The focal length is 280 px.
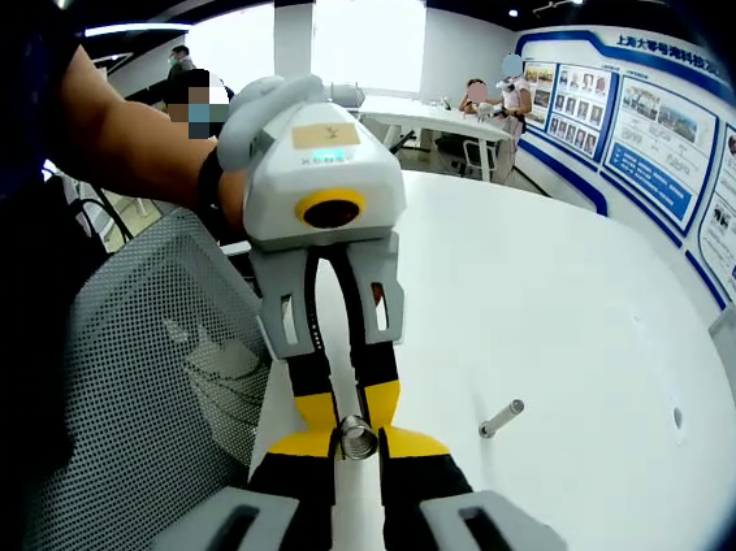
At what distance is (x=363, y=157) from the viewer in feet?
0.311

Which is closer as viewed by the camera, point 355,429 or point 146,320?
point 355,429

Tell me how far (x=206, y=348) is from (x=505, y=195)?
0.700m

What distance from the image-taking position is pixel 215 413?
0.187 m

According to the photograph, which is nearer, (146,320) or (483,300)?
(146,320)

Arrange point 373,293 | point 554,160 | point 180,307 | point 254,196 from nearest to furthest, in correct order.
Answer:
point 254,196
point 373,293
point 180,307
point 554,160

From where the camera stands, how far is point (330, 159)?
0.092 metres

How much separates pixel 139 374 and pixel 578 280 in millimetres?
595

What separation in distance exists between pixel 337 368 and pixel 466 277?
0.216 m

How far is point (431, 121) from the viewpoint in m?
1.744

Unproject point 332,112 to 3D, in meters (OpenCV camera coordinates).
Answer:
(-0.015, -0.070, 0.102)

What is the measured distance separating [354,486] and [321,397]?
0.101 m

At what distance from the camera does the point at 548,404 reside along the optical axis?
0.217m

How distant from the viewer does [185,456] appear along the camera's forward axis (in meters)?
0.143

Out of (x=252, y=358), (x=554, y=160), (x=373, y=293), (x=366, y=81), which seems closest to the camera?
(x=373, y=293)

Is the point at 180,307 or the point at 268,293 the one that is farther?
the point at 180,307

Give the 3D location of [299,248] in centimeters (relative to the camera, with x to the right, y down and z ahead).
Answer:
(-3.7, -1.5, 14.5)

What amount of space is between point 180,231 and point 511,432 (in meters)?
0.341

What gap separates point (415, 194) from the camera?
0.556 metres

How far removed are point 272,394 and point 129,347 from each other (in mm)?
133

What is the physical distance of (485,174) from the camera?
189.1 centimetres

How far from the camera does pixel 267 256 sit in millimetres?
142

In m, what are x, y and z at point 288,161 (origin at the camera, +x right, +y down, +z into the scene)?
(-0.028, -0.041, 0.089)
